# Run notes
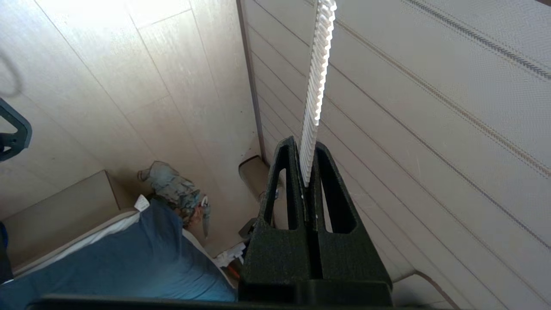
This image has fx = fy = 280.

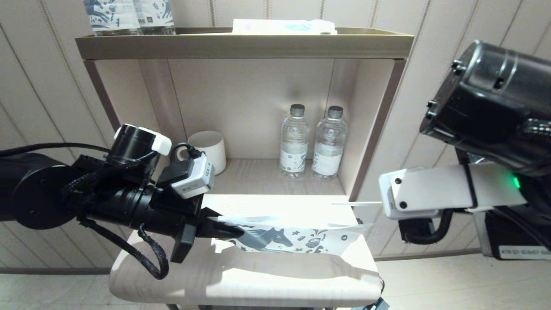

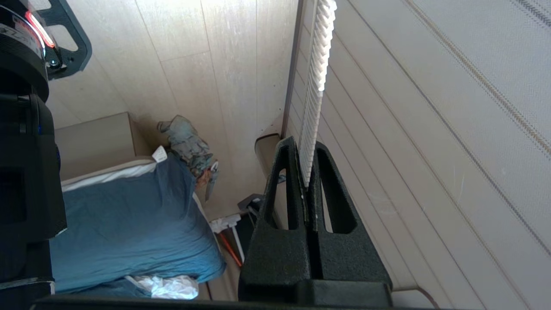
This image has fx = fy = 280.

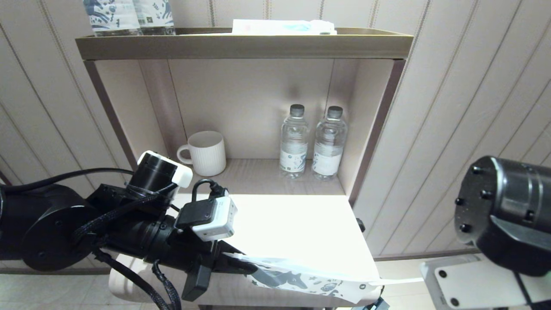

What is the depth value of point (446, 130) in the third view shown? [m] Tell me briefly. Estimated at 0.603 metres.
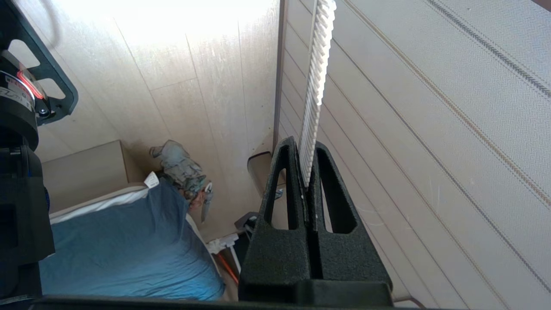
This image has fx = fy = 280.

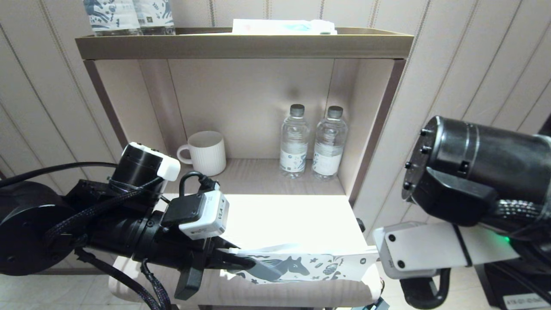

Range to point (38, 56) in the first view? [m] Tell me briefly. Around 0.812 metres.
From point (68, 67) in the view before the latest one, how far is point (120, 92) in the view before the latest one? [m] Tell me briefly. ~0.180 metres
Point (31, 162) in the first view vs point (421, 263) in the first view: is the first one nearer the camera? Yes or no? No.
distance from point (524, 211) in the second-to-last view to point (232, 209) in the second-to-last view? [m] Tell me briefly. It comes to 1.890 metres.
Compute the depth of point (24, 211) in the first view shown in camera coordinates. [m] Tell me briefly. It's roughly 1.112 metres from the lens.
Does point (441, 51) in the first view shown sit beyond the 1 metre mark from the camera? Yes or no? No.
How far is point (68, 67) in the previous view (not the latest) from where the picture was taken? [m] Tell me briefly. Somewhere near 0.897 metres.
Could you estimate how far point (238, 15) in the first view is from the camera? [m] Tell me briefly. Point (238, 15) in the first view sits about 1.073 metres away.
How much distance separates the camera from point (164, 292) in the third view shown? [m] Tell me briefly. Approximately 1.379 metres.
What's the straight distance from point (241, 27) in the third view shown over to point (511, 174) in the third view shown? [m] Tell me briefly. Looks like 0.951 metres.
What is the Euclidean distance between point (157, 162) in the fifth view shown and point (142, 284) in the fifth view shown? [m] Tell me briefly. It comes to 0.571 metres.
